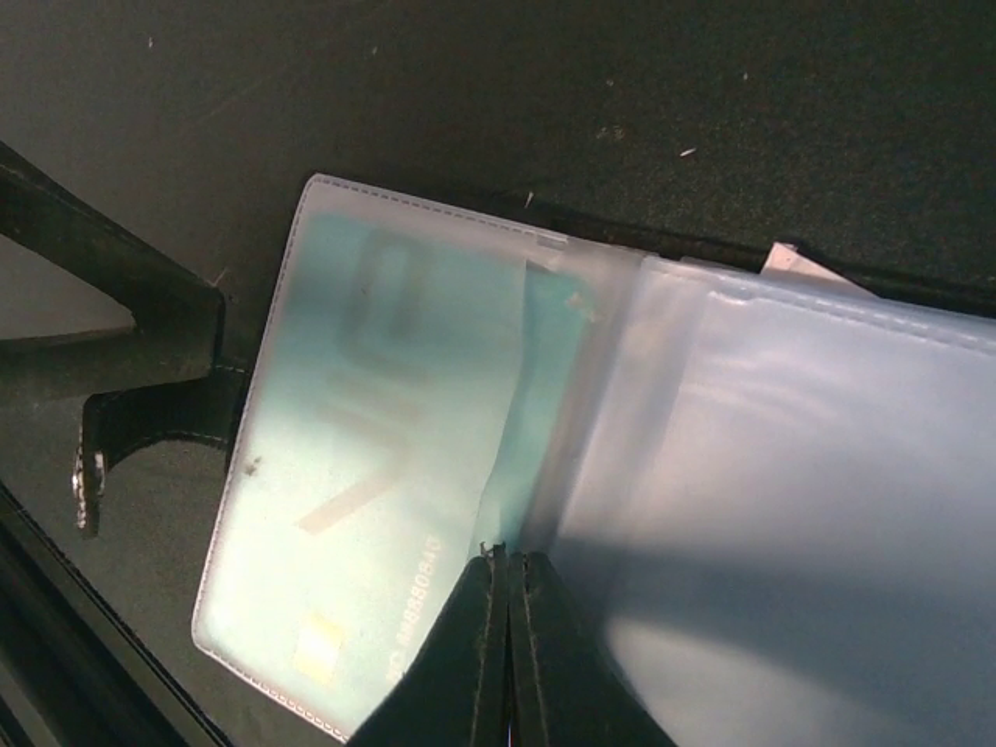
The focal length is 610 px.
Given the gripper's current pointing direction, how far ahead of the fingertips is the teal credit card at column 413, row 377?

1.7 cm

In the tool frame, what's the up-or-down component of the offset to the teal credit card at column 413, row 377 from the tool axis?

up: 2.8 cm

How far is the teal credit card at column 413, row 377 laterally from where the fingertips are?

left: 1.6 cm

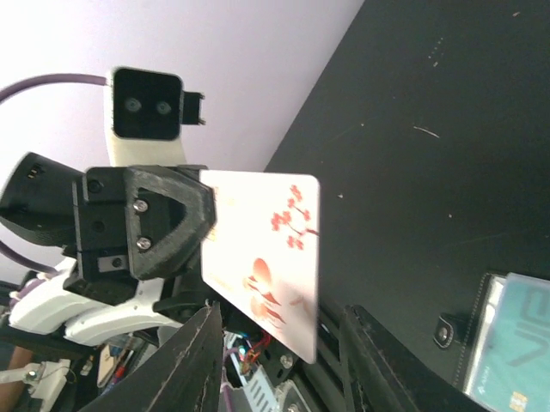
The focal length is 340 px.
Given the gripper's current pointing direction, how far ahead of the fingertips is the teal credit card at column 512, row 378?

7.9 cm

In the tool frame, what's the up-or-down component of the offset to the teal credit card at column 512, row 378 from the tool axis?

down: 12.5 cm

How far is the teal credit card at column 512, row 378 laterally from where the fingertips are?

right: 15.4 cm

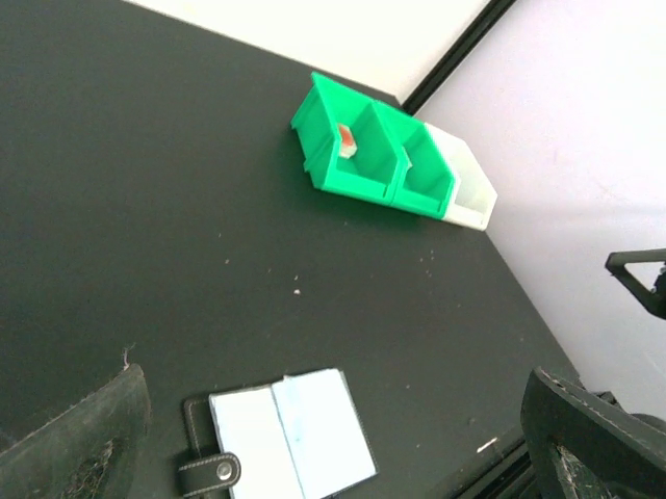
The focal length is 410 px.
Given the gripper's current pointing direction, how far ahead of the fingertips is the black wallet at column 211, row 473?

10.3 cm

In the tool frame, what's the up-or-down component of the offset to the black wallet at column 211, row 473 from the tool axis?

down: 17.3 cm

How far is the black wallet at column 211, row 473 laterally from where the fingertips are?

left: 8.2 cm

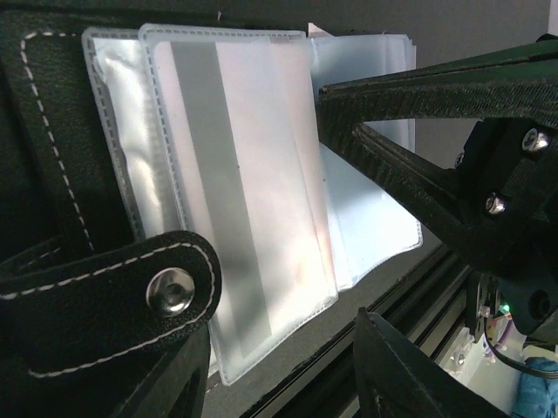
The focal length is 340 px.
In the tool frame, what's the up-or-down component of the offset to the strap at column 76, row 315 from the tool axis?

up: 2.9 cm

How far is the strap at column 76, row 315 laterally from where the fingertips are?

left: 3.6 cm

